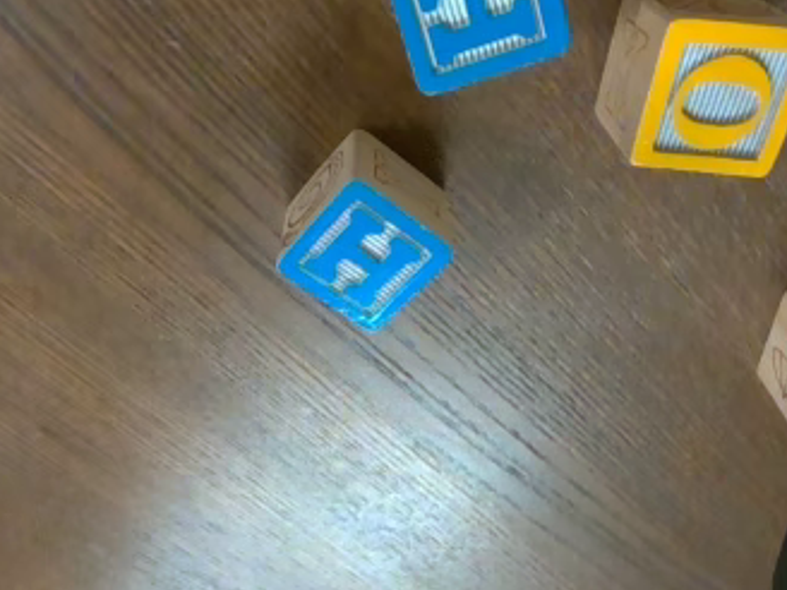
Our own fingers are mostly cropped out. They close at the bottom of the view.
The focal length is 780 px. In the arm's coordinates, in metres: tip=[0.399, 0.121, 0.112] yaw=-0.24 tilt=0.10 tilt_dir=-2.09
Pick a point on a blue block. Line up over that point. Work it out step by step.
Blue block: at (368, 255)
Spot straight below the gripper: (354, 231)
Error right in the picture ~ 0.004 m
Error up in the picture ~ -0.006 m
Picture right, in the arm's axes = (cos(yaw), sin(yaw)) = (cos(-0.24), sin(-0.24)) = (0.971, -0.238)
Picture up, in the arm's axes = (-sin(yaw), cos(yaw)) = (0.238, 0.971)
Move = error right * picture right + error up * picture up = 0.004 * (0.971, -0.238) + (-0.006) * (0.238, 0.971) = (0.002, -0.007) m
Target = tip + move = (0.399, 0.121) + (0.002, -0.007) = (0.401, 0.114) m
Distance to move = sqrt(0.002**2 + (-0.007)**2) = 0.007 m
Already lined up (within 0.02 m)? 0.007 < 0.02, so yes
